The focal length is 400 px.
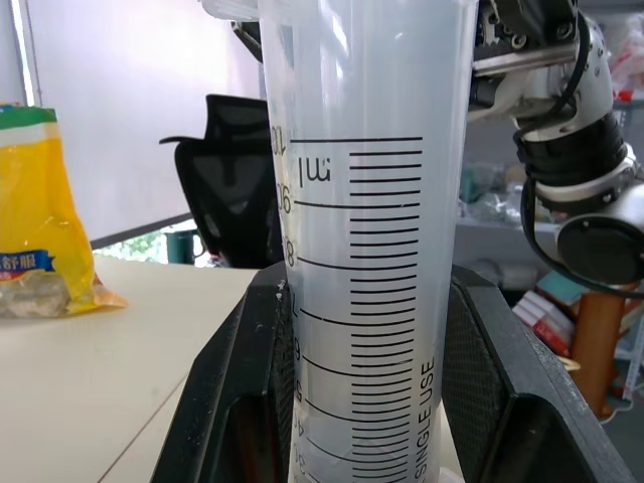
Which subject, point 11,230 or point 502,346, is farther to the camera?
point 11,230

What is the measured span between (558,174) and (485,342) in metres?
0.260

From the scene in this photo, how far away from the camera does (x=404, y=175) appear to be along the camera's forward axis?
6.3 centimetres

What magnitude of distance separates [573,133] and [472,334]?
9.80 inches

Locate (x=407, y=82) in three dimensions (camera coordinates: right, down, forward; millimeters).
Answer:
(13, -25, 61)

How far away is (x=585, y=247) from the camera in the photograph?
0.287 meters

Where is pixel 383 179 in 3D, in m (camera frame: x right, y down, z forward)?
(0.010, -0.010, 0.063)

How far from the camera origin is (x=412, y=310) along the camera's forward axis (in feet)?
0.234

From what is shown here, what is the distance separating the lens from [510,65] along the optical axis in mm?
175

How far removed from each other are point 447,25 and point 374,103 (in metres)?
0.016

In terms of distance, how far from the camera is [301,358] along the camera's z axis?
8.2cm

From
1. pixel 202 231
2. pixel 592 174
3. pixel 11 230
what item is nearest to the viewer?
pixel 592 174

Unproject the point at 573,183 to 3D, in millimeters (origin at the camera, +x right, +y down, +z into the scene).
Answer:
(173, -42, 272)

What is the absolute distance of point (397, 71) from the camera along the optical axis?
60 millimetres

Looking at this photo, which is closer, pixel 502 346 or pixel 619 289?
pixel 502 346

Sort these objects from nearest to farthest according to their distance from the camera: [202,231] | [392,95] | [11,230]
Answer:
1. [392,95]
2. [11,230]
3. [202,231]

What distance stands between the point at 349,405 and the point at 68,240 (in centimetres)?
49.3

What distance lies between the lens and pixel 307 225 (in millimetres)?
70

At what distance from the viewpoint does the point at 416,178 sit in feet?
0.209

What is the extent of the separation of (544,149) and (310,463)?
0.879ft

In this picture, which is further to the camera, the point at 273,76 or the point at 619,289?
the point at 619,289

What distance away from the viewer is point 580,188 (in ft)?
0.886
